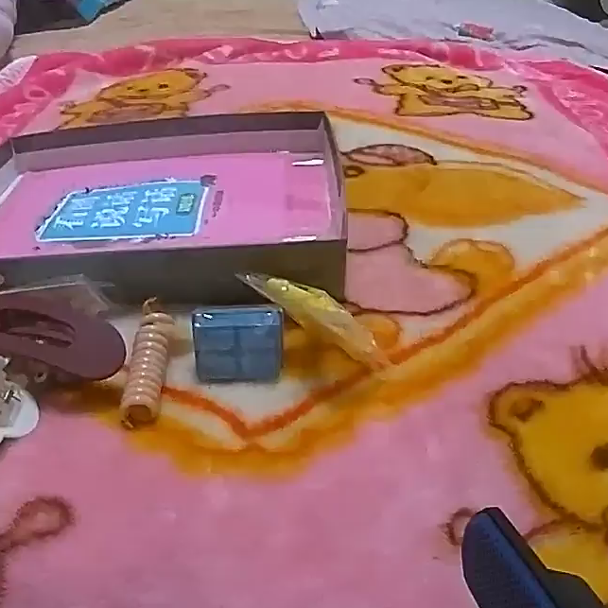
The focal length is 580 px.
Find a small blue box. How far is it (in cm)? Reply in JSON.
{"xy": [240, 343], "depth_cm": 27.7}
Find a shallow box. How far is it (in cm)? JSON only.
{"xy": [156, 207], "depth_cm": 42.9}
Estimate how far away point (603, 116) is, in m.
0.543
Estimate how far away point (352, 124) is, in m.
0.542
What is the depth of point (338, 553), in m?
0.211
